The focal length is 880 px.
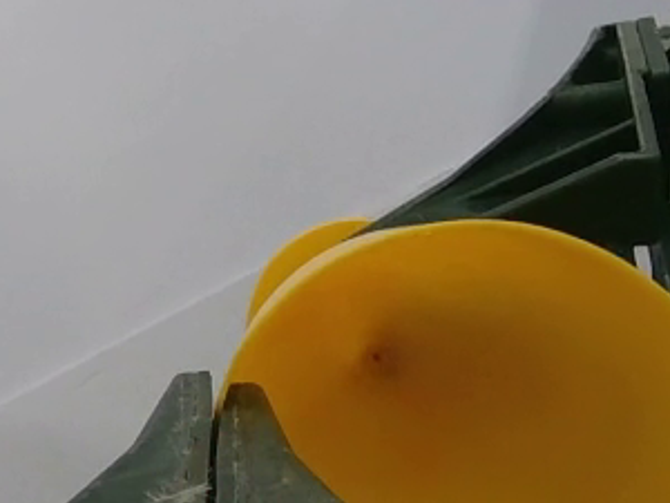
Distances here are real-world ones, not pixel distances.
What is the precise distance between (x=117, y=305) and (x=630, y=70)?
461 mm

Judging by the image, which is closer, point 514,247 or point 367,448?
point 514,247

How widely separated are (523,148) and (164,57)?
1.552ft

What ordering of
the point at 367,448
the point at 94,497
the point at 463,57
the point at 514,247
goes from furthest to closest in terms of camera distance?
the point at 463,57 > the point at 367,448 > the point at 514,247 > the point at 94,497

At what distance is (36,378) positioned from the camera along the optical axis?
61.1cm

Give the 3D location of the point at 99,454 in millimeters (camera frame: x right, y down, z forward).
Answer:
(-170, 147, 611)

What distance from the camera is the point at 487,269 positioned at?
0.153 m

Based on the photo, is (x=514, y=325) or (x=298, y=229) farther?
(x=298, y=229)

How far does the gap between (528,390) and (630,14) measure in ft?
2.186

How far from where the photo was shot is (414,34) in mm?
715

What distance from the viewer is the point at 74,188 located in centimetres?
64.0

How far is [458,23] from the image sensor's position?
28.53 inches

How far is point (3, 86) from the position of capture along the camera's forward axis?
0.642 m

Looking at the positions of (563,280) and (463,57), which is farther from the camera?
(463,57)

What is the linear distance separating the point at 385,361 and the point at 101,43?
0.559 meters

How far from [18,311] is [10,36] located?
0.691 ft

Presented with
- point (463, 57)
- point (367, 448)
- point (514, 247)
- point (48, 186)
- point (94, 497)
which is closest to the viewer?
point (94, 497)

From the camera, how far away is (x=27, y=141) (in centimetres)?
63.9

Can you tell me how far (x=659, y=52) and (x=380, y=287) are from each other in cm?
14.2

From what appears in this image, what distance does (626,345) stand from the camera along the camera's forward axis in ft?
0.482

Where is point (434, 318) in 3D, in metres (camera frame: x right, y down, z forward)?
(0.018, 0.012, 0.162)

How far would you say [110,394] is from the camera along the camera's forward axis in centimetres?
62.0

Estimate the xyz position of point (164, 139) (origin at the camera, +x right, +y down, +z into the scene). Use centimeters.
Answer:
(-13.1, -8.5, 66.0)
